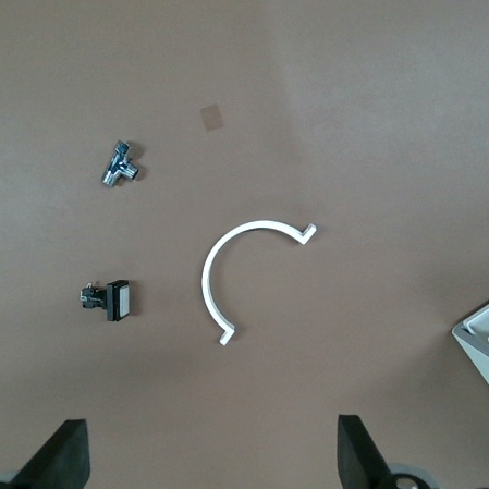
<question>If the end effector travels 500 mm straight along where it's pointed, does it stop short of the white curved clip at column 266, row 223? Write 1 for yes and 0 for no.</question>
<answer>0</answer>
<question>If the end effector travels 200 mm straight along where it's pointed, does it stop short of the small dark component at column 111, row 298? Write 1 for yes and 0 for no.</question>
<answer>1</answer>
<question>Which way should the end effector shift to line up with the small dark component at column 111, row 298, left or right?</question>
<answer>Left.</answer>
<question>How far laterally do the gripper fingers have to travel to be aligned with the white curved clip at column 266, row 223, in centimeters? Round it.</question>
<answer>Right 4 cm.</answer>
